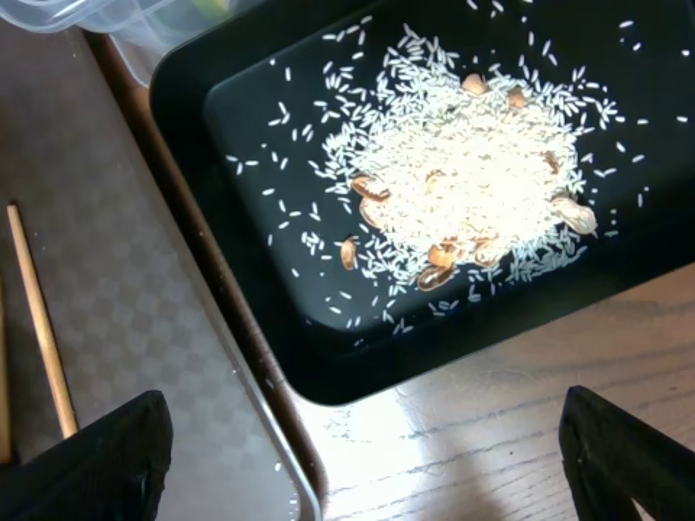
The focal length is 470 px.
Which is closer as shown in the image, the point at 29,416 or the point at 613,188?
the point at 613,188

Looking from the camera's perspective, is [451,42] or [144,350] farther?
[144,350]

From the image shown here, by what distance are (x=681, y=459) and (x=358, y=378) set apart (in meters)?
0.201

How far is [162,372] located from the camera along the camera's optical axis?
0.927 ft

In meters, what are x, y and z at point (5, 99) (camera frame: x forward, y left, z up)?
(0.260, 0.189, 0.089)

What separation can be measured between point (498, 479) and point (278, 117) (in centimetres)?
24.9

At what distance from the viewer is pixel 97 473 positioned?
0.075m

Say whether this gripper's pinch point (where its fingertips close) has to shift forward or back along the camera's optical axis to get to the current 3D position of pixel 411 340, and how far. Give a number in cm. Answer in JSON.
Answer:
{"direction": "forward", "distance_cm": 16.9}

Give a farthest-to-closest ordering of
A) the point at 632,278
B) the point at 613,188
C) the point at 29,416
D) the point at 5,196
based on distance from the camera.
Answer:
the point at 29,416, the point at 5,196, the point at 613,188, the point at 632,278

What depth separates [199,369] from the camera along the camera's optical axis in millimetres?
281

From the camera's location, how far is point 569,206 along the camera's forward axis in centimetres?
24.5

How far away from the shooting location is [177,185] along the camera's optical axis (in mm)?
263

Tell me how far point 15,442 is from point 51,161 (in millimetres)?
179

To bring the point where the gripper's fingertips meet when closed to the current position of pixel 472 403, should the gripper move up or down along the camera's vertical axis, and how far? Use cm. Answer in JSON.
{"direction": "down", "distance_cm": 5.0}

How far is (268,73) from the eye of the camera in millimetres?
247

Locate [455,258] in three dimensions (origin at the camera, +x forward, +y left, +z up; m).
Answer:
(0.256, -0.059, 0.001)

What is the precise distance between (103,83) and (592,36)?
257 millimetres

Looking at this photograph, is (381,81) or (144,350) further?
(144,350)

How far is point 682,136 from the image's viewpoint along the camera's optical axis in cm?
23.8

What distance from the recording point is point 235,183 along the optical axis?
0.849 feet

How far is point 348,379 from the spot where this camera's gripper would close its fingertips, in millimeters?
165

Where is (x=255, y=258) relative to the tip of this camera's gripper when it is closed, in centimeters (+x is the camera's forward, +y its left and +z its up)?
(16.4, 5.2, 3.6)

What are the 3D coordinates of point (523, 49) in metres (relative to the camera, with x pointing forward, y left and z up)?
(0.235, -0.090, 0.107)

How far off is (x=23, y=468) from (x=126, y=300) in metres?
0.225

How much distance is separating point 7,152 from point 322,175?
0.178 m

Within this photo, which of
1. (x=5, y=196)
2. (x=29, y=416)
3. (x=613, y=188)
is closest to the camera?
(x=613, y=188)

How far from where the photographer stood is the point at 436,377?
0.275 m
